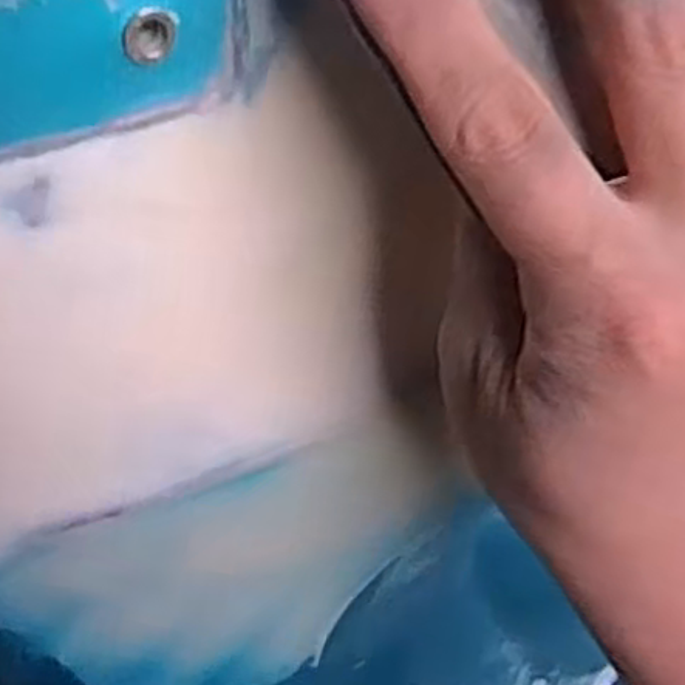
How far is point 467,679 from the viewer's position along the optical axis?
0.517 metres

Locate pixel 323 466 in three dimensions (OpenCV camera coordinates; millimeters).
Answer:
(-6, 40, 319)

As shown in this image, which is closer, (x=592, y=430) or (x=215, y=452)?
(x=592, y=430)

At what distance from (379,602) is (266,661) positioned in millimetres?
55

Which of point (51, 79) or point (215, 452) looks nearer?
point (51, 79)

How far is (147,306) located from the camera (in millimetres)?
270

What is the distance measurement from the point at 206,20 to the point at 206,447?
127 mm

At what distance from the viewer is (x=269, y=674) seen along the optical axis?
1.325 ft

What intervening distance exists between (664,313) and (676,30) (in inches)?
2.01

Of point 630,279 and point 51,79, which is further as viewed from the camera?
point 51,79

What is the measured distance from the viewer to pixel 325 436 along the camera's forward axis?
0.309 metres

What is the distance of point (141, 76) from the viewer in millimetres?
229

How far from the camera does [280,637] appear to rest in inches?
15.36

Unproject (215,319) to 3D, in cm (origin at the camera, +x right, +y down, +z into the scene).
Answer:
(-3.6, -0.6, 27.9)

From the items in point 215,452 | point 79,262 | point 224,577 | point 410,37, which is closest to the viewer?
point 410,37

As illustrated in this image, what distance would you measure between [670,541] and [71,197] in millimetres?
166

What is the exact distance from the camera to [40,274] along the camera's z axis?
25.0 cm

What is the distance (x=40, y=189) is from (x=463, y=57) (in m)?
0.103

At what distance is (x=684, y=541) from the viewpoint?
9.58 inches

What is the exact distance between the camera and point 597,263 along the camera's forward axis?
0.651 feet

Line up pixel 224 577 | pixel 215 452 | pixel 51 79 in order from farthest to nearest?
pixel 224 577 > pixel 215 452 > pixel 51 79

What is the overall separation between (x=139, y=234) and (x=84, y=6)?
6.0 centimetres

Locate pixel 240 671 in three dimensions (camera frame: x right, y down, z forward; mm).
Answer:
(-43, 139, 399)
